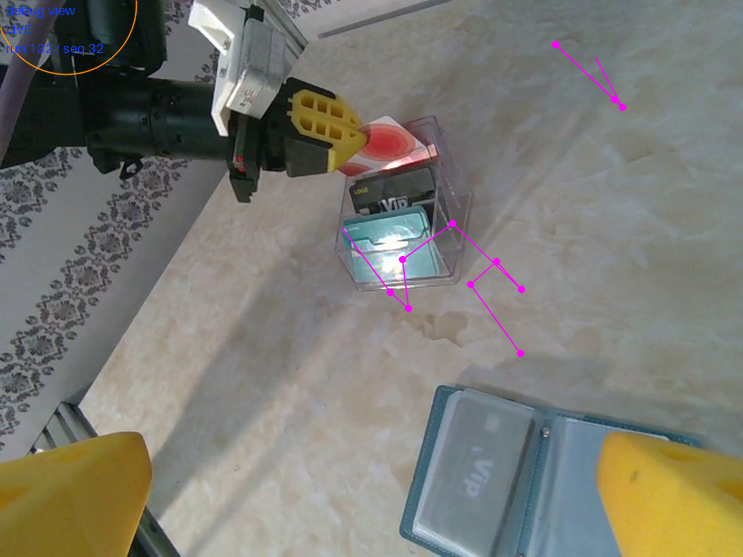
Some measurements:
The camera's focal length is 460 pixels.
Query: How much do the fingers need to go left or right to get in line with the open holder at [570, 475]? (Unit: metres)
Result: 0.113 m to the right.
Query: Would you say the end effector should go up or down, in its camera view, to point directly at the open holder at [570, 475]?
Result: Down.
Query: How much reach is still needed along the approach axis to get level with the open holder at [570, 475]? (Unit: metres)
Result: 0.115 m.
